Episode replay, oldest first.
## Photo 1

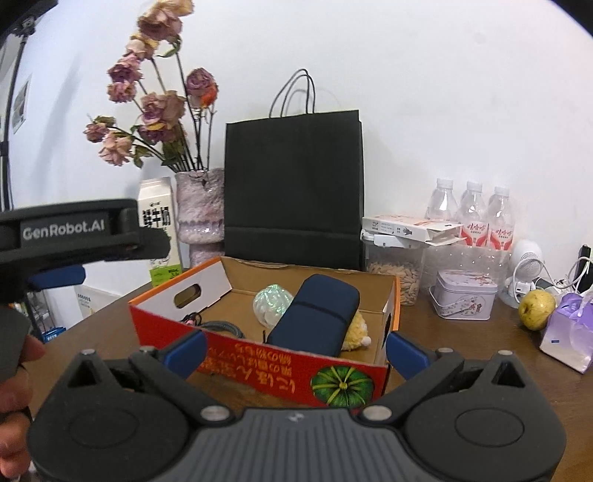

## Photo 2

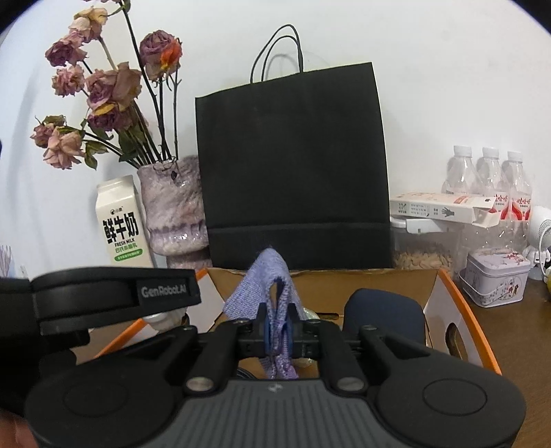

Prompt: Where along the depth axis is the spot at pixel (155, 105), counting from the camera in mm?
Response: 283 millimeters

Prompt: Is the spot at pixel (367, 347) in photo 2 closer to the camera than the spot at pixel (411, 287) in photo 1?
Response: Yes

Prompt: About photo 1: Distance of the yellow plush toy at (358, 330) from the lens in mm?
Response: 327 millimeters

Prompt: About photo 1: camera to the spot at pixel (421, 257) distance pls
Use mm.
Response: 426 millimeters

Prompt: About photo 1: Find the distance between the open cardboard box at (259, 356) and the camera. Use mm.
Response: 253 millimeters

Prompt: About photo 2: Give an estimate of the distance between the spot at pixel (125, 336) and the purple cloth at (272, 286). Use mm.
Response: 189 millimeters

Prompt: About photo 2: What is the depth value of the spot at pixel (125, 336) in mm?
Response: 218 millimeters

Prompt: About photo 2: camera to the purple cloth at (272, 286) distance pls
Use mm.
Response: 129 millimeters

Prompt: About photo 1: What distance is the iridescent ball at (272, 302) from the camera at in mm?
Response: 385 millimeters

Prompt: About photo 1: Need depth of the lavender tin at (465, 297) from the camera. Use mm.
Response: 389 millimeters

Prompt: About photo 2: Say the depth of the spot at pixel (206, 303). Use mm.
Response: 348 millimeters

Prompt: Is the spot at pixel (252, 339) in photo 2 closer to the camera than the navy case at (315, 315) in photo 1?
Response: Yes

